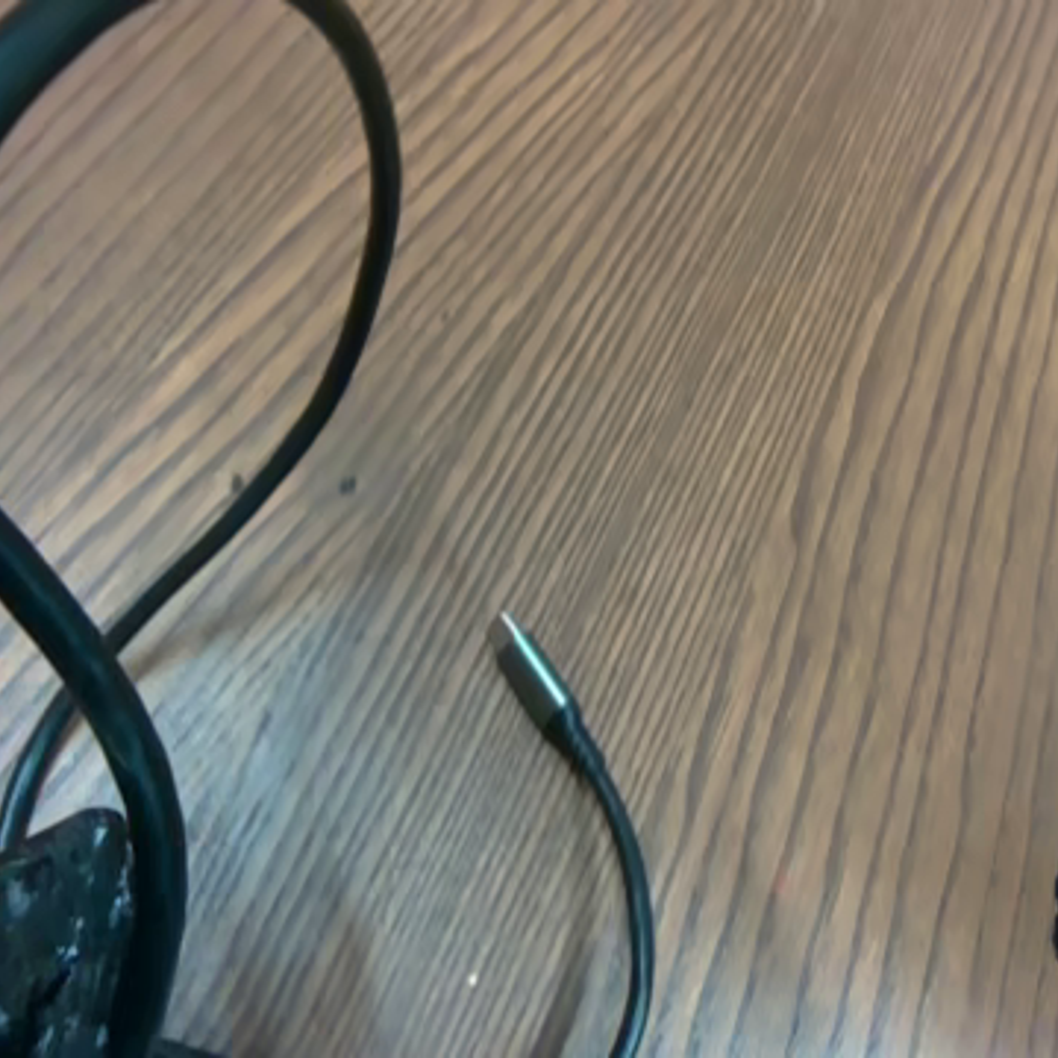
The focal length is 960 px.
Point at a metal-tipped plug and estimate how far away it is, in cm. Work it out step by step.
Location: (533, 677)
Opposite edges: (493, 624), (557, 715)
Size in the image = √((557 − 493)² + (715 − 624)²) = 111 px
Real size ≈ 2.7 cm
Depth = focal length × real size / size in the image = 960 × 2.7 / 111 = 23.4 cm
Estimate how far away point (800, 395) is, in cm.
28.4
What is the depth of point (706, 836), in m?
0.22
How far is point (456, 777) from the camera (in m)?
0.22
